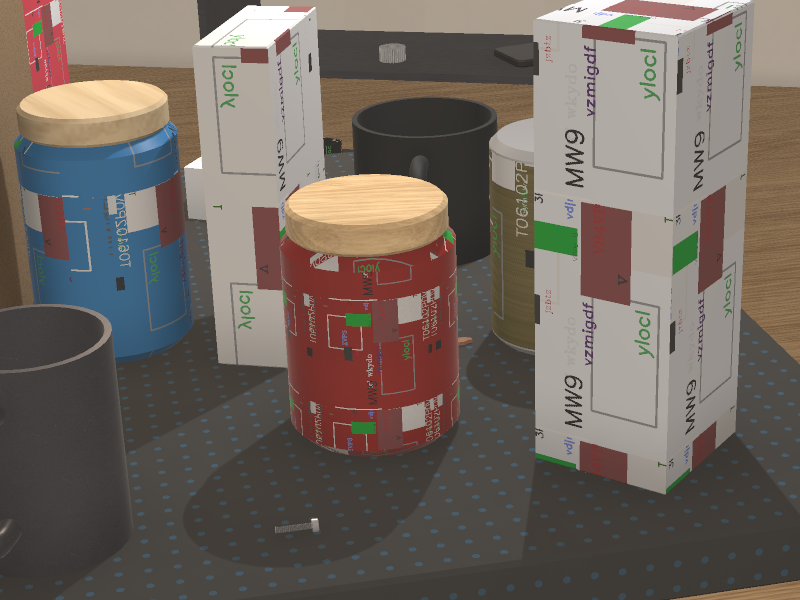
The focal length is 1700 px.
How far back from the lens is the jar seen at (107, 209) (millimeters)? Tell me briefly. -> Somewhere near 851 mm.
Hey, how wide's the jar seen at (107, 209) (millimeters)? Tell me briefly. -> 81 mm
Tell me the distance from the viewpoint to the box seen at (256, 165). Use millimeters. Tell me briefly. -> Its depth is about 835 mm.
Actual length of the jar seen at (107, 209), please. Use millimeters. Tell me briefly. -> close to 149 mm
